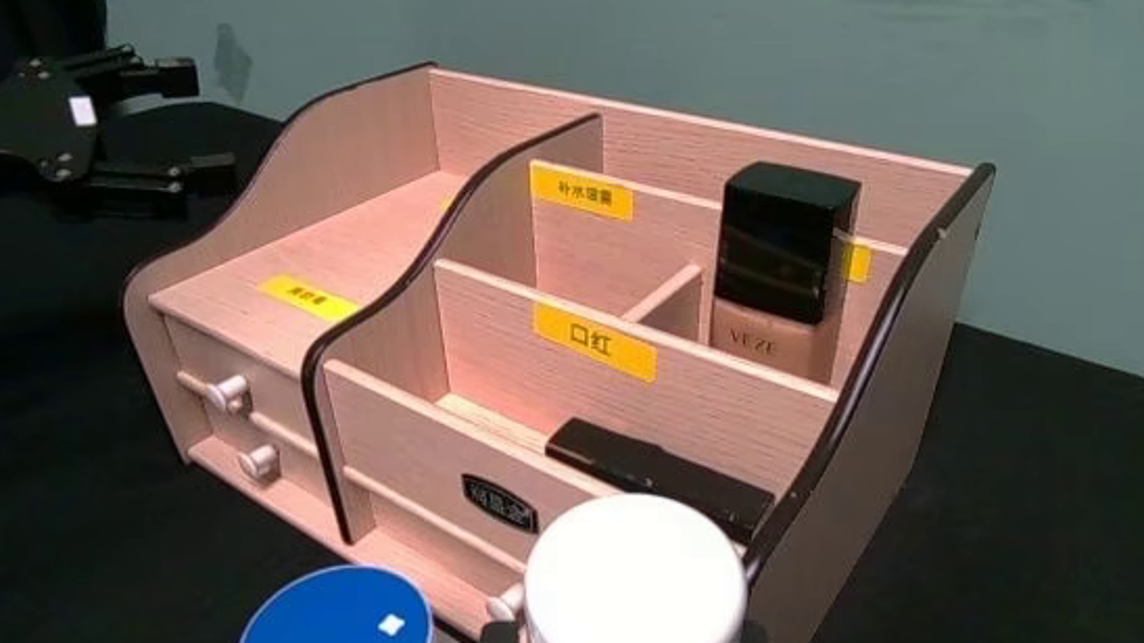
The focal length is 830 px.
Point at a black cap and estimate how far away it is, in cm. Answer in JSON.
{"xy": [783, 213], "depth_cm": 24.7}
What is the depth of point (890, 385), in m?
0.253
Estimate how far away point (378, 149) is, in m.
0.408
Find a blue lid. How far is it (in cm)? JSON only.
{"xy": [343, 635], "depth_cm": 23.0}
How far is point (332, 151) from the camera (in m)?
0.386
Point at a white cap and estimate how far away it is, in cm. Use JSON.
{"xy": [635, 579], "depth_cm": 12.3}
